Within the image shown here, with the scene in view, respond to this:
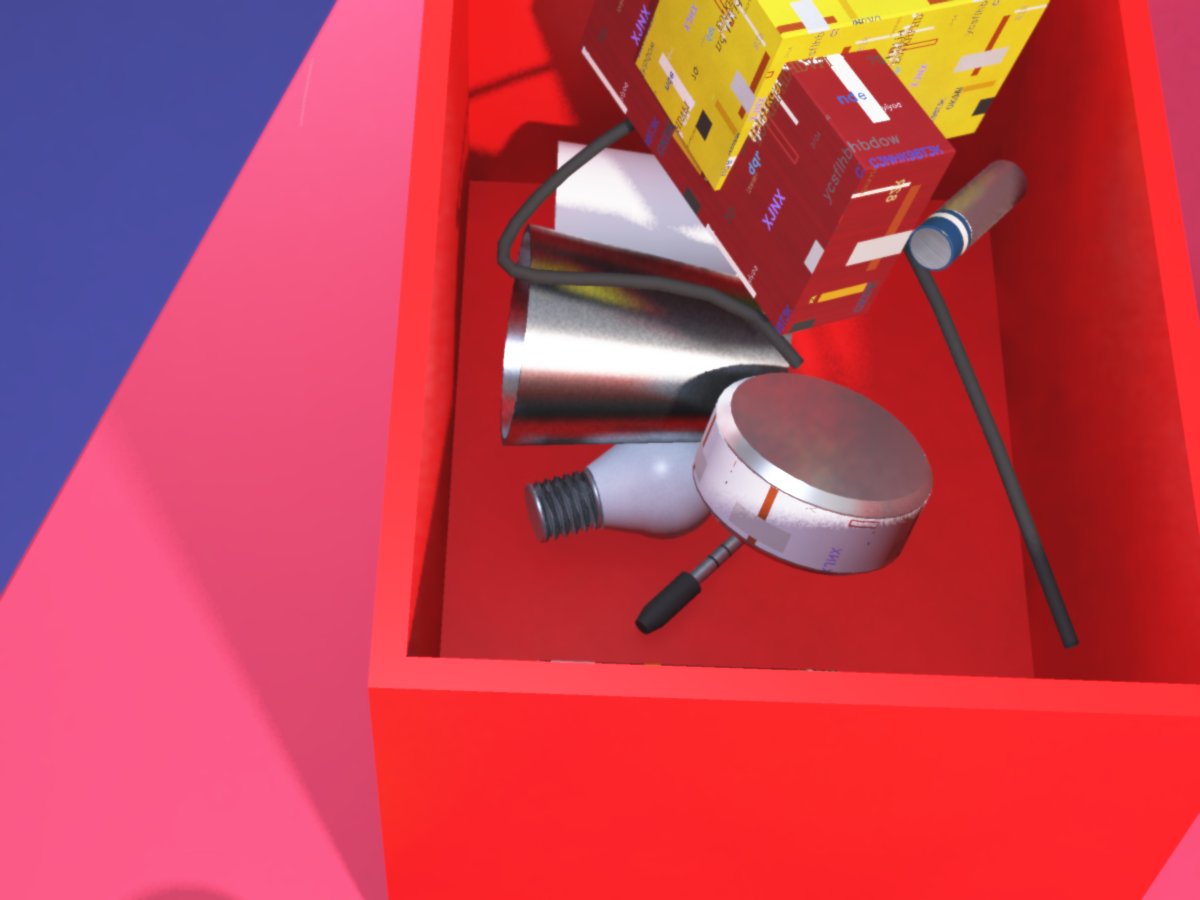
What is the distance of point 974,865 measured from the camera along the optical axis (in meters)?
0.744

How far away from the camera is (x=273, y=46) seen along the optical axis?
6.776 ft

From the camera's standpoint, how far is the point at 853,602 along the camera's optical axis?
912 mm

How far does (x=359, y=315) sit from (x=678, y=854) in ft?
1.109

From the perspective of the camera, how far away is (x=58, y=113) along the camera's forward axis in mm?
2010

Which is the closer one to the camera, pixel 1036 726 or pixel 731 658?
pixel 1036 726

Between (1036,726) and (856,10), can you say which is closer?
(1036,726)

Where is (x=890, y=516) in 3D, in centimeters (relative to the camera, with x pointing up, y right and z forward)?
(-2.4, 10.4, 79.3)

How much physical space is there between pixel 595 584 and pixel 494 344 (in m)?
0.127

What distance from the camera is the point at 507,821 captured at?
719 millimetres

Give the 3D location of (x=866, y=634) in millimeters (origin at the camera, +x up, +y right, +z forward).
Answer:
(-75, 108, 904)

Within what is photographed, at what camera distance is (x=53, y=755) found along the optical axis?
0.863 meters

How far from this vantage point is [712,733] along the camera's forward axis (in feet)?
2.172

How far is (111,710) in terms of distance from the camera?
2.867 ft

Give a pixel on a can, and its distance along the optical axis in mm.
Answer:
(811, 474), 791 mm

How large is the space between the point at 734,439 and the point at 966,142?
265 millimetres

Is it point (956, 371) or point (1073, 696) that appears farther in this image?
point (956, 371)

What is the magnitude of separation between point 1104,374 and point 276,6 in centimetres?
143.2
